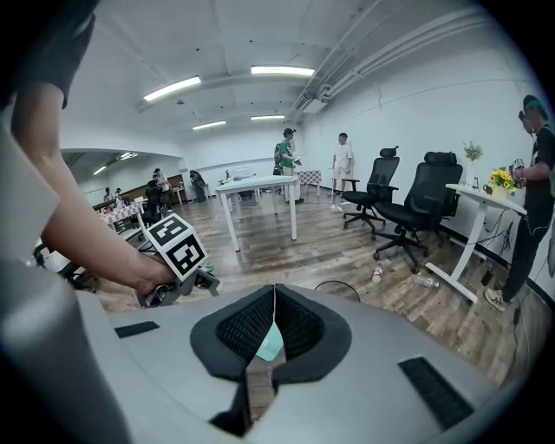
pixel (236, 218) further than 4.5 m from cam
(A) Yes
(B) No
B
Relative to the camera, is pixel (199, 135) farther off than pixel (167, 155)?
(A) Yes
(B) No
A
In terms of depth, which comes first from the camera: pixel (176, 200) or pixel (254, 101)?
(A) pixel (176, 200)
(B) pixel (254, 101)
B
